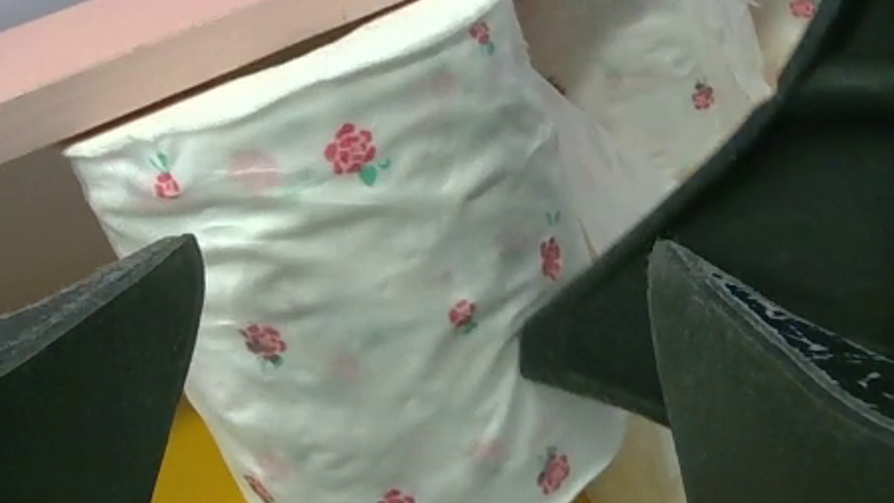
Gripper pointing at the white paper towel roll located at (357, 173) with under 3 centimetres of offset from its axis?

Yes

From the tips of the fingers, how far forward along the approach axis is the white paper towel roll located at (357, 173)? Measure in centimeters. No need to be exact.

Approximately 2 centimetres

